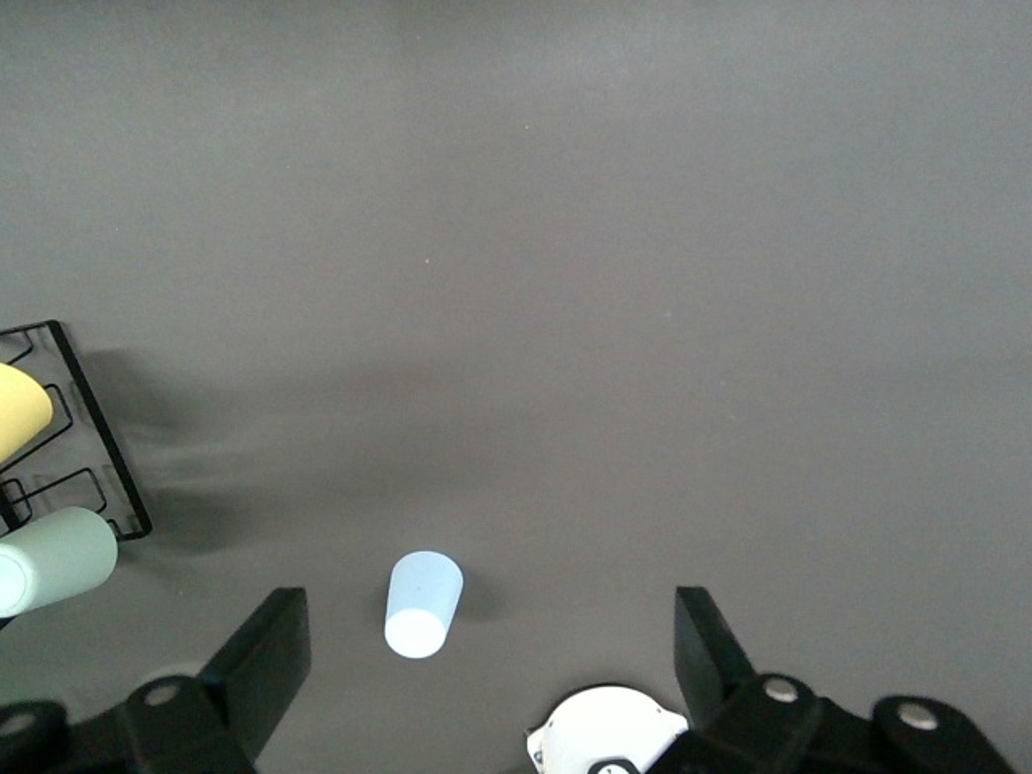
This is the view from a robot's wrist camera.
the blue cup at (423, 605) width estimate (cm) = 6.7
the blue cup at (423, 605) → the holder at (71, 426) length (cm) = 38.2
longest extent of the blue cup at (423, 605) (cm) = 10.7
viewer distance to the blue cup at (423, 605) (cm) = 57.9
